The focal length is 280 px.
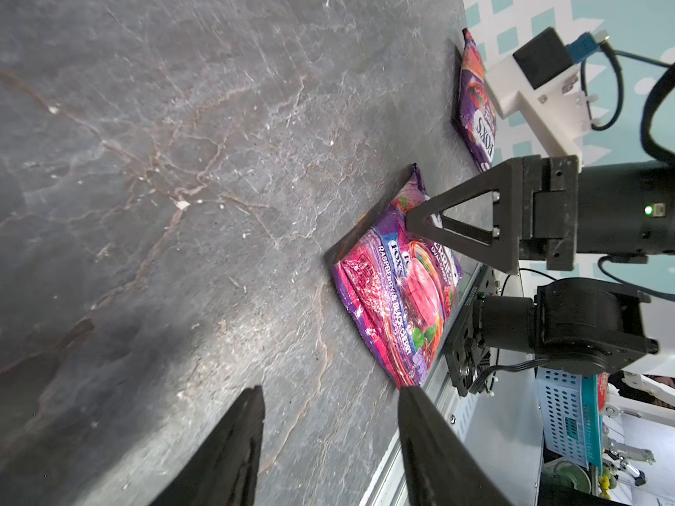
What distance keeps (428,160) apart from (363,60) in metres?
0.125

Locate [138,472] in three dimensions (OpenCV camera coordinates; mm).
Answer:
(-74, 76, 104)

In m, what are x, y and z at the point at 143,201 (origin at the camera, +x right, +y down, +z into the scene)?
(-0.076, -0.019, 0.108)

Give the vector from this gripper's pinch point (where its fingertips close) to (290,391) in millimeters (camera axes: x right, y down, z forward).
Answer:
(-22, 24, 62)

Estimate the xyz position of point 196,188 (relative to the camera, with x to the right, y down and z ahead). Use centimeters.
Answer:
(-6.3, -2.7, 12.3)

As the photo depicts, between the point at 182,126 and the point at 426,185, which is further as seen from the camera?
the point at 426,185

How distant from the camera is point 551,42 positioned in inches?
7.58

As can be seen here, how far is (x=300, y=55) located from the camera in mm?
174

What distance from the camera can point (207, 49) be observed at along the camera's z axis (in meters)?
0.129

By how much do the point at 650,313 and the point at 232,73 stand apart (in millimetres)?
416

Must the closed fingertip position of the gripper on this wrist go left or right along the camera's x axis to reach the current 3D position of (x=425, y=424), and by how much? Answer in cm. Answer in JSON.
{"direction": "right", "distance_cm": 2.6}

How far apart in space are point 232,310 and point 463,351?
11.15 inches

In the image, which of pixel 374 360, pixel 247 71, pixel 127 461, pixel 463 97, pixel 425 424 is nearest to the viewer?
pixel 425 424

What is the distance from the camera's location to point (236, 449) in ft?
0.234

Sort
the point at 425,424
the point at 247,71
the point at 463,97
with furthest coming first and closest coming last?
the point at 463,97 > the point at 247,71 > the point at 425,424

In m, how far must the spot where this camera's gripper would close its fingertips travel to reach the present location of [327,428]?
0.098

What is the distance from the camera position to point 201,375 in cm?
12.2

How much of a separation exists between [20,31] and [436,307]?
0.261 meters

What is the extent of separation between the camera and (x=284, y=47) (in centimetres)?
16.4

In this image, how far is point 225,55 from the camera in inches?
5.36

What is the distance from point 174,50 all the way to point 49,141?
6.1 cm

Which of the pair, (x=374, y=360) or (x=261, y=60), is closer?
(x=261, y=60)

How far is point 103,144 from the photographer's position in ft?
0.324

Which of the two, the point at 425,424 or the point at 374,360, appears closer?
the point at 425,424

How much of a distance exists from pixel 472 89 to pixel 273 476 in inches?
17.37

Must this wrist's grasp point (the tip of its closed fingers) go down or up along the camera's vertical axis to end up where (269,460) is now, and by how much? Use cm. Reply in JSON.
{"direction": "down", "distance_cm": 5.2}

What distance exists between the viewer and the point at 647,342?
0.272 metres
